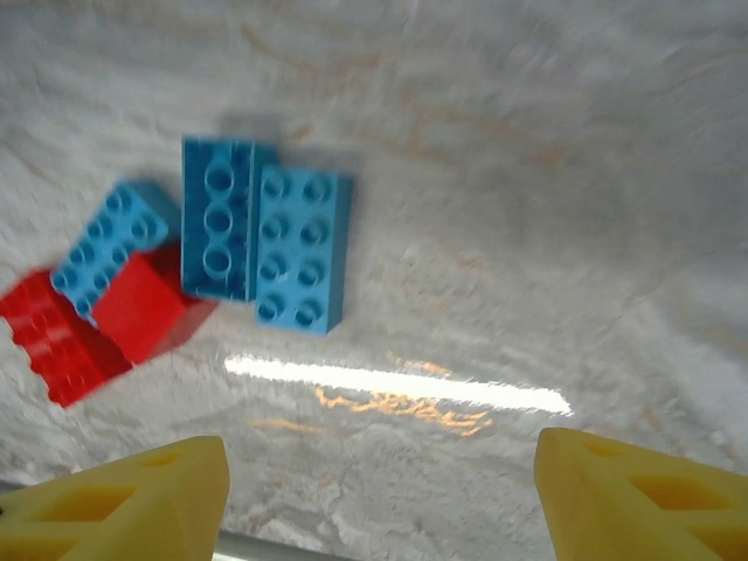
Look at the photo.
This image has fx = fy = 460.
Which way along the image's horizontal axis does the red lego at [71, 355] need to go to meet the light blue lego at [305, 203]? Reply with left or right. right
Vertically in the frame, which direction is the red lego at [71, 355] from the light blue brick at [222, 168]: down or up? down
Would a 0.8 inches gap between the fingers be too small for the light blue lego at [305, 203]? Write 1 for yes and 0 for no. 1
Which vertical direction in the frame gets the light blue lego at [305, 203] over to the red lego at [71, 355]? down
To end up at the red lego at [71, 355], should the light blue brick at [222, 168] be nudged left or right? left
